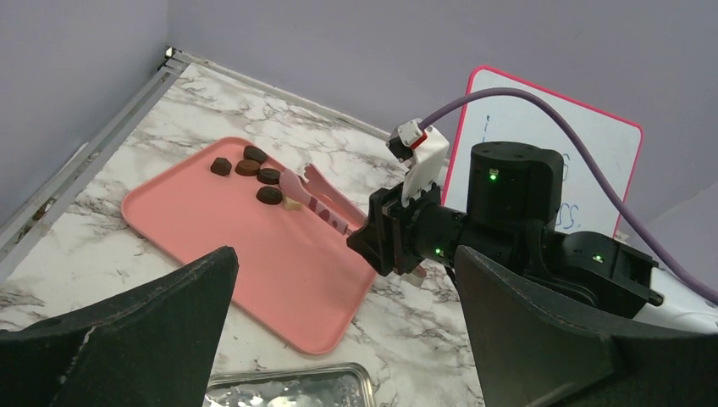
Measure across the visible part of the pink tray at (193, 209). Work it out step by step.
Physical size ≈ 31.1 cm
Edge pixels: (169, 169), (358, 308)
Apparent size = √((358 − 169)² + (308 − 169)²) = 235 px
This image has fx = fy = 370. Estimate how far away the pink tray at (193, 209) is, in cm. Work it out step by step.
Distance = focal length × physical size / apparent size = 370 × 31.1 / 235 = 49.0 cm
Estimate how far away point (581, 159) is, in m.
0.654
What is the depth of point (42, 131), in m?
0.419
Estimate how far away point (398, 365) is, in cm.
45.5
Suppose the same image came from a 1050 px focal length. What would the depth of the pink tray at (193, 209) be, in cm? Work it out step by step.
Distance = focal length × physical size / apparent size = 1050 × 31.1 / 235 = 139.0 cm
